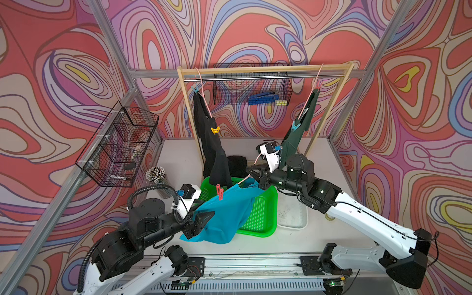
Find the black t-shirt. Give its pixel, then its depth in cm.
(218, 168), 68.1 cm
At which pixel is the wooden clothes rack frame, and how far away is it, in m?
(182, 71), 0.606 m
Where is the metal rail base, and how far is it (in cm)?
(237, 275), 74.3 cm
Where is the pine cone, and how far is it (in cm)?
(149, 174), 82.3 cm
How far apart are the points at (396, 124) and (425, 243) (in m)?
0.538
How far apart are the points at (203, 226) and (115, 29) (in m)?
0.892
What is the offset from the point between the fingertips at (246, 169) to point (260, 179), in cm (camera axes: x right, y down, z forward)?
4.3, 3.2, -4.5
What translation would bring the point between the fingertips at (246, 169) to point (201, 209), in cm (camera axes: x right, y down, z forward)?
-14.7, 12.1, -8.5
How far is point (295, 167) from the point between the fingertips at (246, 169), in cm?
20.9
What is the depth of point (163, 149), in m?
1.189
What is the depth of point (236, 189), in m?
0.637
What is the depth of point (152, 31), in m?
0.788
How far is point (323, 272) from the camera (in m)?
0.718
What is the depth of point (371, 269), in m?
0.518
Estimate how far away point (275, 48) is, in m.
0.853
